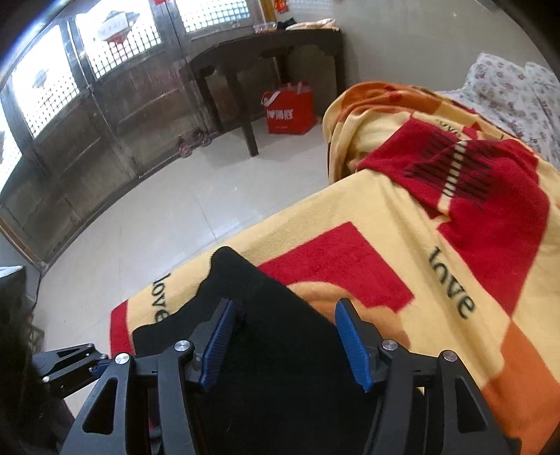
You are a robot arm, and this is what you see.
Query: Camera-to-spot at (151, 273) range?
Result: 0.92 meters
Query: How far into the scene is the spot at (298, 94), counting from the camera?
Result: 1.17 meters
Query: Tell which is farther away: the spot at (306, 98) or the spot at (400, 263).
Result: the spot at (306, 98)
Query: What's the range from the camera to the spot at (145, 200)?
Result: 1.37 meters
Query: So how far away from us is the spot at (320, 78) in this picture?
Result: 1.30 meters
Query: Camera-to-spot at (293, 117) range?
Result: 1.29 meters
